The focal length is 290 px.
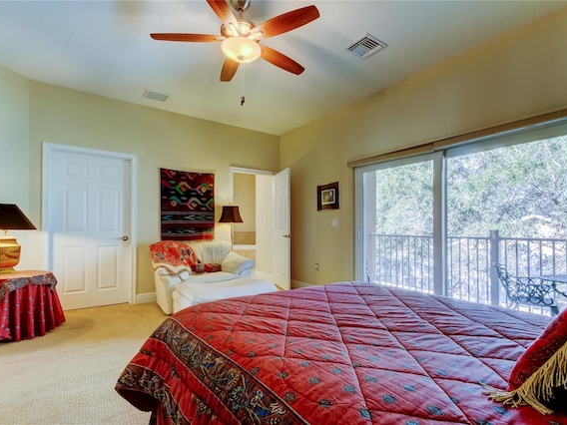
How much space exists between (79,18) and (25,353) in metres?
2.78

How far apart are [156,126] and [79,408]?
3444 mm

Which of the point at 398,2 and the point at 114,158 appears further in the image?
the point at 114,158

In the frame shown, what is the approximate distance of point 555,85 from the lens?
2.17 meters

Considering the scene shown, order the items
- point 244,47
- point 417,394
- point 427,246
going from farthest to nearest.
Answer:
point 427,246 > point 244,47 > point 417,394

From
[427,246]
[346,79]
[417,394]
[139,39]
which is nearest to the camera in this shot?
[417,394]

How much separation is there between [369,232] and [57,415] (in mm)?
3518

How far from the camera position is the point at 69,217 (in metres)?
3.64

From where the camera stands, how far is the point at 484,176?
275cm

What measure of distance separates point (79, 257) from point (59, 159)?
4.09 feet

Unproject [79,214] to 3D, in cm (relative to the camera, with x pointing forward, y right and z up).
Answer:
(369, -257, -3)

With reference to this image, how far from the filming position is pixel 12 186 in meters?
3.19

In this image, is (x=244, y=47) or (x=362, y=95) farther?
(x=362, y=95)

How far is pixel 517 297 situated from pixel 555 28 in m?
2.29

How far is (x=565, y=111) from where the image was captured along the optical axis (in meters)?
2.09

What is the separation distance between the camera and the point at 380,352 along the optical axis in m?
0.93

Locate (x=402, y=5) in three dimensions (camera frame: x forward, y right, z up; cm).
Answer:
(211, 90, 155)

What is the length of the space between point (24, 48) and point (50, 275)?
7.19 ft

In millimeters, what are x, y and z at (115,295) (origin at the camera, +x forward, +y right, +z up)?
(3895, -2243, -1114)

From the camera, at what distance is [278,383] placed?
2.54 ft

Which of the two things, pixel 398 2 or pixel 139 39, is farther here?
pixel 139 39

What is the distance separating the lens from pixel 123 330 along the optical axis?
2.95m

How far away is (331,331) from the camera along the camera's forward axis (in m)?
1.12
